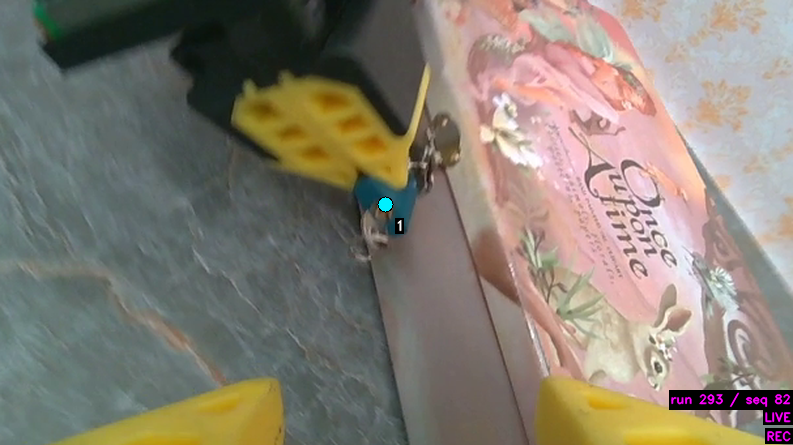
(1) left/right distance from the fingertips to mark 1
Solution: 0.8 centimetres left
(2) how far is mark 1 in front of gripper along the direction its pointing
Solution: 8.6 centimetres
